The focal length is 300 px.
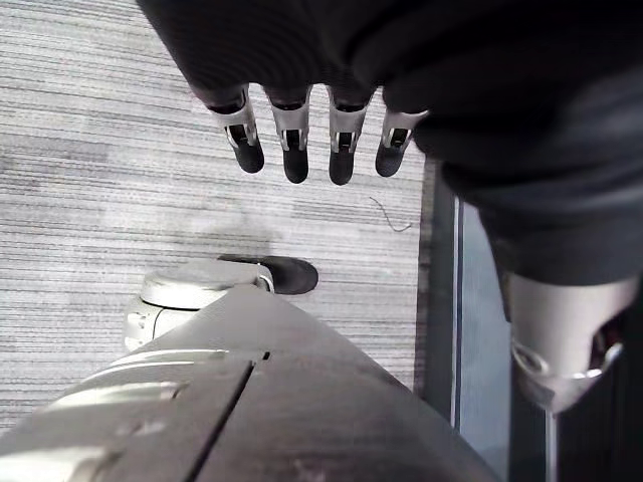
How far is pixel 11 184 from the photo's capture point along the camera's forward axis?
49.1cm

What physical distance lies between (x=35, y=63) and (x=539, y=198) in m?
0.76

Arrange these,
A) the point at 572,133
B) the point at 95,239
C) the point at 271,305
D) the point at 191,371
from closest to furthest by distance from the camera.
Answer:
the point at 572,133, the point at 191,371, the point at 271,305, the point at 95,239

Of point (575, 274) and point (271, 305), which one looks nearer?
point (575, 274)

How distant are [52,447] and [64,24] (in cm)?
73.8

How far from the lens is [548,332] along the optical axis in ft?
0.27

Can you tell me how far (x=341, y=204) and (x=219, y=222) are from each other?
23.1cm

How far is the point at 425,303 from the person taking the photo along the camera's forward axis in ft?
2.03

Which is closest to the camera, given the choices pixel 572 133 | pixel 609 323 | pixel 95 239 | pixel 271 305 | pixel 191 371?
pixel 572 133

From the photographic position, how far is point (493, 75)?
53 millimetres

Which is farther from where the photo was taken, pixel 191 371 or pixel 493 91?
pixel 191 371

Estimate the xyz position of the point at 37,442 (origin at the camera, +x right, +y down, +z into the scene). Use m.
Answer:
(-0.073, 0.048, 0.075)

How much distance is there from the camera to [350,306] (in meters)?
0.59

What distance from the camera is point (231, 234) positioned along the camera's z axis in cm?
55.7

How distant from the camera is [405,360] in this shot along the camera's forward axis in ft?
1.97

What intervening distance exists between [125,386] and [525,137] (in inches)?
5.00

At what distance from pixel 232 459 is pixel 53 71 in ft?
2.36

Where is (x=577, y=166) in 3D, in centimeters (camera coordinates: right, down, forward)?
(4.5, -1.5, 5.6)

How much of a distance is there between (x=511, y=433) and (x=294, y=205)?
52.9 centimetres

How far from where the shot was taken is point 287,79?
3.30 inches

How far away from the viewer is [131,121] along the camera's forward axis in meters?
0.53

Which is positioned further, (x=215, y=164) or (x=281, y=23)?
(x=215, y=164)

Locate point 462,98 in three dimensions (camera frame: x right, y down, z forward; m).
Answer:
(0.025, -0.029, 0.059)
